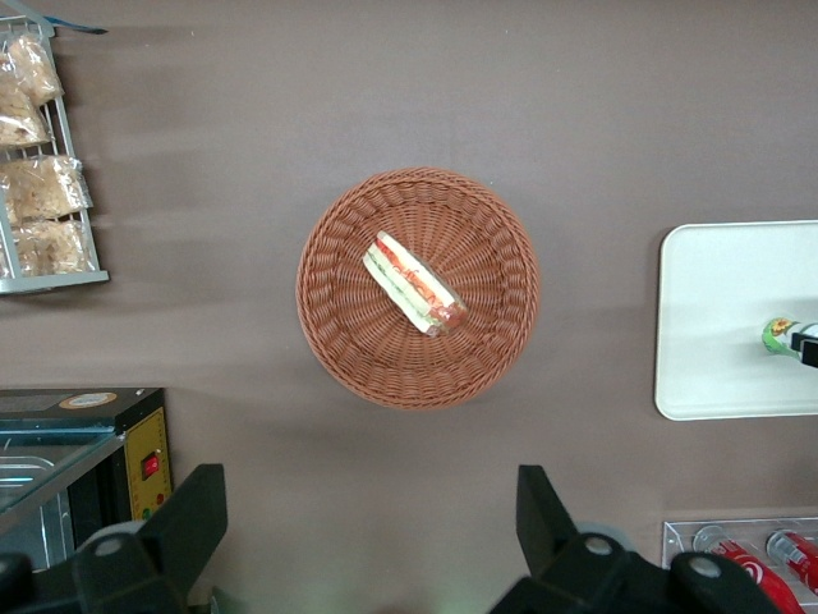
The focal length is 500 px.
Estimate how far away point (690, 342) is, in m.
0.64
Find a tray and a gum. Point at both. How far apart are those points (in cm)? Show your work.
Tray: pixel (722, 321), depth ≈ 63.3 cm
Gum: pixel (779, 335), depth ≈ 60.4 cm
Difference in the image plane ≈ 5.4 cm
Depth difference = 63.3 − 60.4 = 2.9 cm
Distance = √(difference in the image plane² + depth difference²) = √(5.4² + 2.9²) = 6.1 cm
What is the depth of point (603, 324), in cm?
63.5
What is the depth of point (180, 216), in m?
0.60
